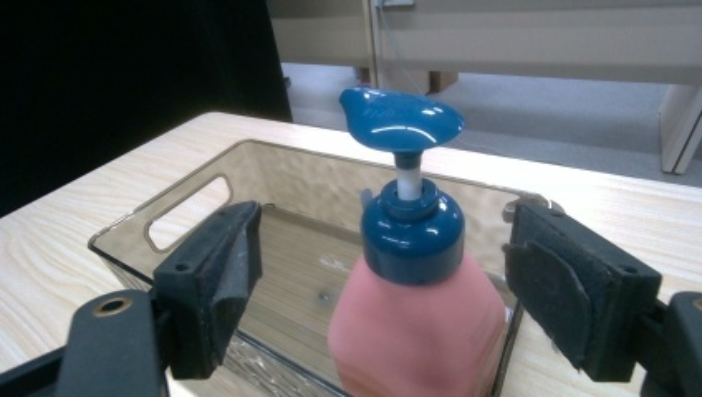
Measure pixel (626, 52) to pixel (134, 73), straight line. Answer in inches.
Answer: 60.7 in.
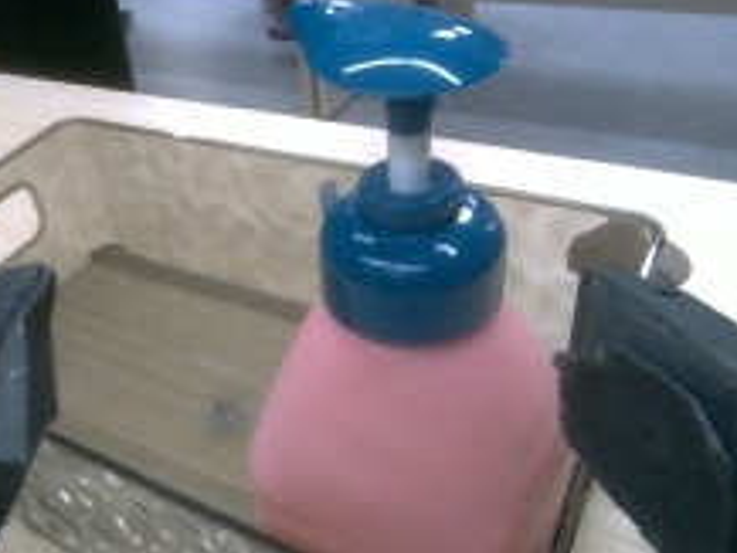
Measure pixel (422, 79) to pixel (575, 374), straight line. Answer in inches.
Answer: 2.1 in.
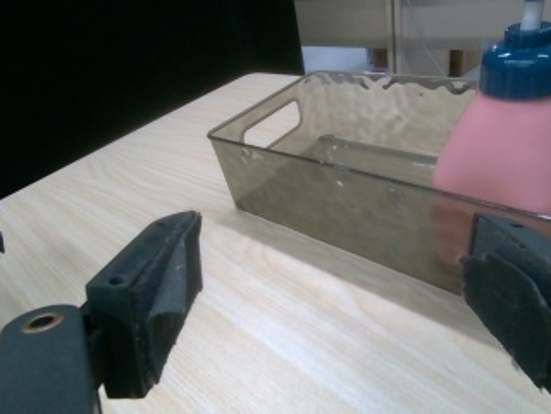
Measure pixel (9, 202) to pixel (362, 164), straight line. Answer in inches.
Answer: 16.9 in.
